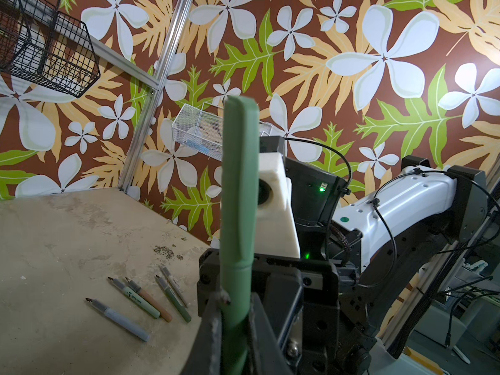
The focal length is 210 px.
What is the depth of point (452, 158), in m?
0.560
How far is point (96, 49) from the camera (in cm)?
52.0
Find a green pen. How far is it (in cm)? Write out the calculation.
Location: (118, 283)
Endpoints: (109, 276), (158, 316)
Span in pixels = √((158 − 109)² + (316 − 276)²) = 63 px
Actual span ≈ 12.1 cm
Depth = focal length × actual span / span in pixels = 210 × 12.1 / 63 = 40.3 cm
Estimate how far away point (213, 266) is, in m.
0.153
